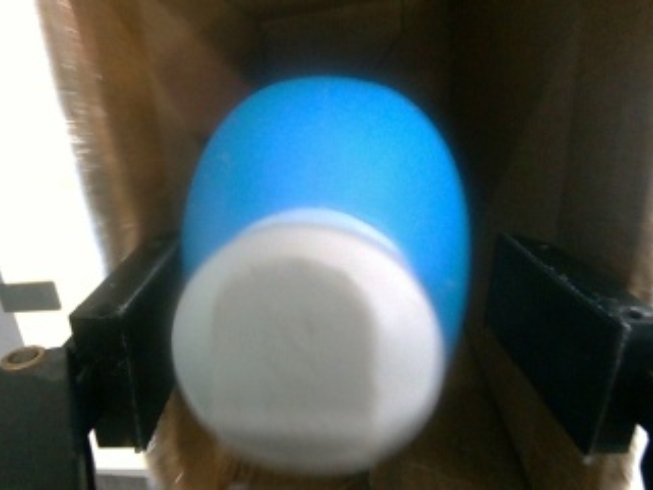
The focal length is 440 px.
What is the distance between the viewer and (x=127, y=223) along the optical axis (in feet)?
0.241

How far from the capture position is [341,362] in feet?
0.222

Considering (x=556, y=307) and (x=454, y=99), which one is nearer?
(x=556, y=307)

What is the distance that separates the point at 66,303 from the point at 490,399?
277 millimetres

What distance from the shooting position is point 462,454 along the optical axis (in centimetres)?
13.9

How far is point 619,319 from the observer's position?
64 millimetres

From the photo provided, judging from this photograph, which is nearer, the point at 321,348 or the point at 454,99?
the point at 321,348

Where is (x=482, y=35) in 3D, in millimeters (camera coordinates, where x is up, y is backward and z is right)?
(78, -168, 58)

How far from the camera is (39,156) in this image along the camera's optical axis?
0.267 m

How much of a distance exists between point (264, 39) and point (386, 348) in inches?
7.49

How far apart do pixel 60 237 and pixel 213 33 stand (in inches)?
8.34

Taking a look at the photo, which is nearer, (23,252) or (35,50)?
(35,50)

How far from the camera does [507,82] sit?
14.1 centimetres

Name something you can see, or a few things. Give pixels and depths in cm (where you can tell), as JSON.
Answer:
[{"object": "white cap", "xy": [307, 358], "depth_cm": 6.8}, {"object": "blue bottle", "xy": [327, 174]}]

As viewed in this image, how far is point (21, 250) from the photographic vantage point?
11.38 inches

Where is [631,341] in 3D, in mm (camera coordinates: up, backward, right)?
(-13, -64, 42)

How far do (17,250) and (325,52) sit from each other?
243mm

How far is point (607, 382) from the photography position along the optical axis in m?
0.067
